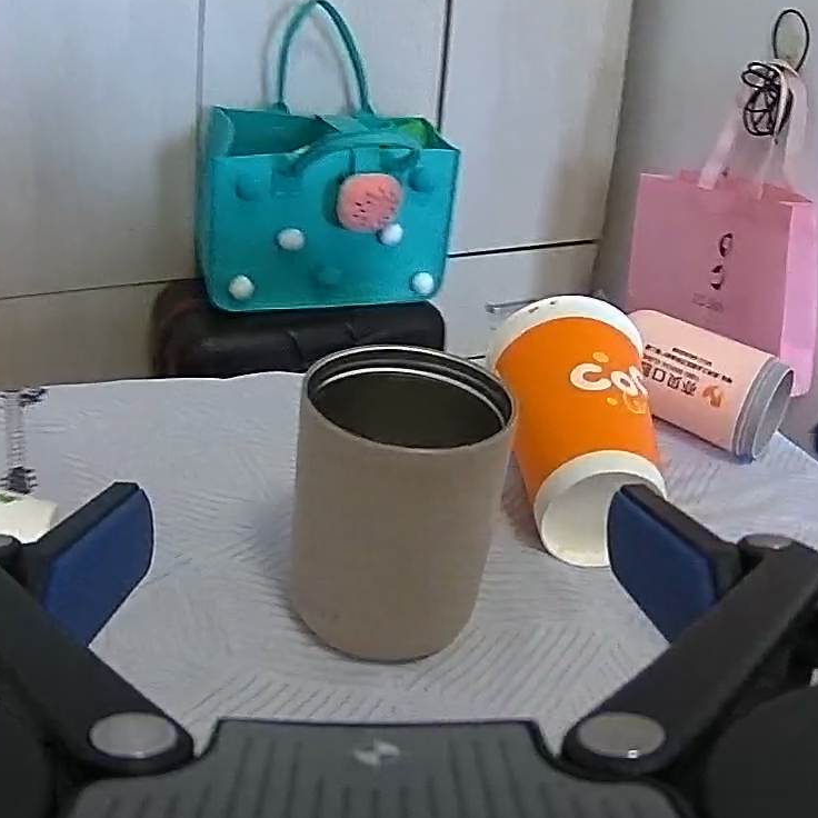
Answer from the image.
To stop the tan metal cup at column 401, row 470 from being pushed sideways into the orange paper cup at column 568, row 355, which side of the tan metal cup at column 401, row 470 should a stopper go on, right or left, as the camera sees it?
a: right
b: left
a
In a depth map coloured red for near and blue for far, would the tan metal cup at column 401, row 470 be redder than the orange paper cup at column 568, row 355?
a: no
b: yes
b
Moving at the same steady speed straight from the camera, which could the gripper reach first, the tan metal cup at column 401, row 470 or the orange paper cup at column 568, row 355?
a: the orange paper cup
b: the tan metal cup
b
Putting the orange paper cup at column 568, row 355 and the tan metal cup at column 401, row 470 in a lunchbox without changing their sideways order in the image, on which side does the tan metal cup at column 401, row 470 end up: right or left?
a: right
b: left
b
